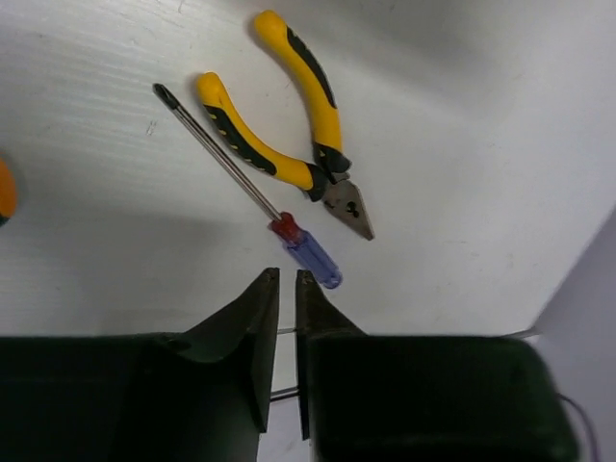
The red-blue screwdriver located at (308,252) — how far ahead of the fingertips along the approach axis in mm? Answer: about 62 mm
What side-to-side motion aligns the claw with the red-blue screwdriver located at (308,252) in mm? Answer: 10 mm right
